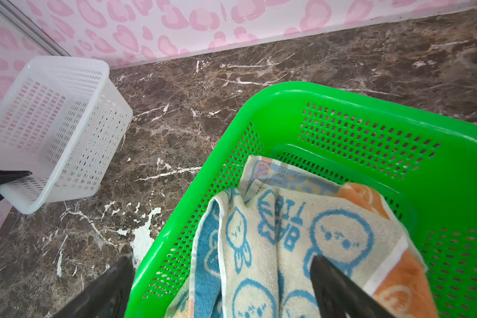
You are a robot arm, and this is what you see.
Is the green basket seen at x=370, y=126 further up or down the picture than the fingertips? Up
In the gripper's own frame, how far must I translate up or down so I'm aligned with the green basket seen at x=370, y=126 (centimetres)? Up 3.3 centimetres
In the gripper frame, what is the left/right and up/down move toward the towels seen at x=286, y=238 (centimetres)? Right 6.7 centimetres, then down 5.8 centimetres
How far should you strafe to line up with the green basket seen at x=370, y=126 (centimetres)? Right 16.2 centimetres
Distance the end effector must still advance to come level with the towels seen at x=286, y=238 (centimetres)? Approx. 6.8 centimetres
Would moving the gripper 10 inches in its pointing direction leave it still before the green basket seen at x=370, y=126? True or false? False
